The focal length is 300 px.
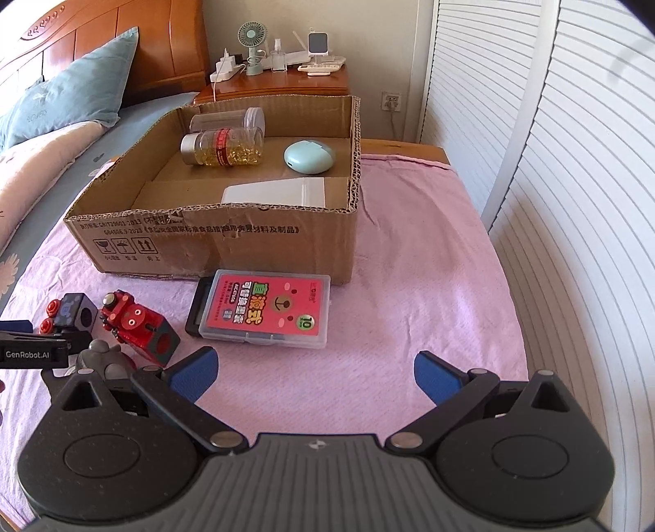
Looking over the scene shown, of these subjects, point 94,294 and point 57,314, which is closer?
point 57,314

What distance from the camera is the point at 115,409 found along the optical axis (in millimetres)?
60

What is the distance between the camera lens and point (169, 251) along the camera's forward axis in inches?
8.69

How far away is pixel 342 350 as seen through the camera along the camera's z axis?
0.207 metres

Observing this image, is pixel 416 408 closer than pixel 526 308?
Yes

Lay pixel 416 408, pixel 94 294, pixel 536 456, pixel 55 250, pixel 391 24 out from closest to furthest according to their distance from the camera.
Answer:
1. pixel 536 456
2. pixel 416 408
3. pixel 94 294
4. pixel 55 250
5. pixel 391 24

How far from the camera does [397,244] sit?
26.8cm

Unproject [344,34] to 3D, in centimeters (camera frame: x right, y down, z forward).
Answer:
(10.8, -95.9, 89.6)

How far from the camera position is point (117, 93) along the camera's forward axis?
0.728 m

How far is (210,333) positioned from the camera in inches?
7.85

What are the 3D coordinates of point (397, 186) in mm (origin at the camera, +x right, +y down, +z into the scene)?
(90, -105, 323)

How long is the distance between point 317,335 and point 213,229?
100mm

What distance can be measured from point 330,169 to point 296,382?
0.227 m

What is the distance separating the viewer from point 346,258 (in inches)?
8.33

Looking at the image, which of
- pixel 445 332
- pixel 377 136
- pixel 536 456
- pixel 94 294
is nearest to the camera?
pixel 536 456

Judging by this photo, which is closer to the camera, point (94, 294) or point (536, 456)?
point (536, 456)

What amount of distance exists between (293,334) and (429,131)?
116.2 cm

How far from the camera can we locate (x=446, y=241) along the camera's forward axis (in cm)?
26.8

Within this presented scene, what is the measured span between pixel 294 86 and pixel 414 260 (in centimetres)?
76.7

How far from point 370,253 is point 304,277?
72 mm

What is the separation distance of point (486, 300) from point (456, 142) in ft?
2.571

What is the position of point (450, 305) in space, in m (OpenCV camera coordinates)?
(0.105, 0.019, 0.225)

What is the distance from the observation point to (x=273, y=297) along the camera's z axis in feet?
0.701
